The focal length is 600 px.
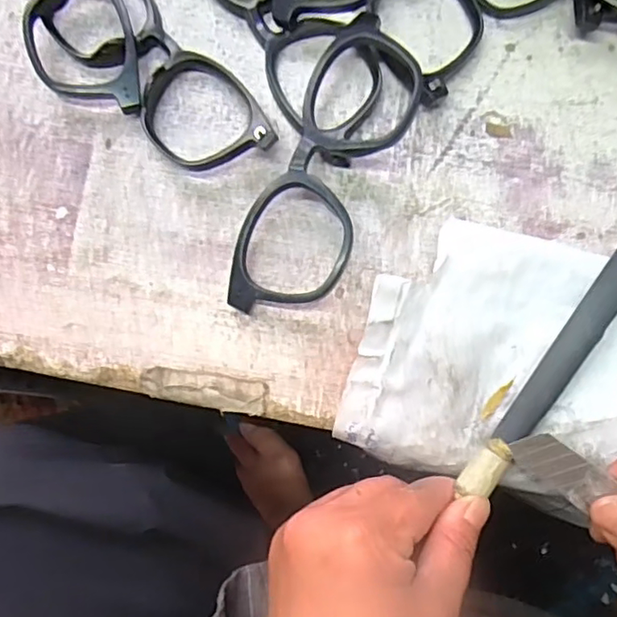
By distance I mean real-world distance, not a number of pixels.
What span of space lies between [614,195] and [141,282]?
21.9cm

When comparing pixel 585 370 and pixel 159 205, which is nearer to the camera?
pixel 585 370

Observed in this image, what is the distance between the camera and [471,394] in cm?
26.0

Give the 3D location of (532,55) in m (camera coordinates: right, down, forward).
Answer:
(0.103, -0.115, 0.287)

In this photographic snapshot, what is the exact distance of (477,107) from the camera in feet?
0.936

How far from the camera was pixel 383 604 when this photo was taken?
0.203 metres

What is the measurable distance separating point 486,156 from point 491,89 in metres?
0.032

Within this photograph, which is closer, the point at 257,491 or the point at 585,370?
the point at 585,370

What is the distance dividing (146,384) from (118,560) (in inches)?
3.02

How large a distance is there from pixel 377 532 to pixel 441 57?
0.213m

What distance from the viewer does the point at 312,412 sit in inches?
10.55

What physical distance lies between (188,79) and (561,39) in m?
0.173

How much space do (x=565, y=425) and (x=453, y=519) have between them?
2.66 inches

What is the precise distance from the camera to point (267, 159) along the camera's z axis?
28.8 cm

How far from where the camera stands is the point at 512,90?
0.936ft

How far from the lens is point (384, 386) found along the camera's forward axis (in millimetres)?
260

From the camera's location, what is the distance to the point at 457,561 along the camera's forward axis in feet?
0.737

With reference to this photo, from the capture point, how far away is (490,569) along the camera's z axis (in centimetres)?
41.2

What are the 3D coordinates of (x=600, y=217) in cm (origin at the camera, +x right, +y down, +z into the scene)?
(13.3, -4.1, 27.5)

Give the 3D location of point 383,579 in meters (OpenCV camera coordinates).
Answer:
(0.027, 0.097, 0.206)

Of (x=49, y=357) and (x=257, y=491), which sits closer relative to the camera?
(x=49, y=357)

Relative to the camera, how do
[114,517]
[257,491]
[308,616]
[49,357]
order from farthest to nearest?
[257,491] > [49,357] > [114,517] > [308,616]

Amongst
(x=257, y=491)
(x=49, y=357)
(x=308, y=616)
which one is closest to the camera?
(x=308, y=616)
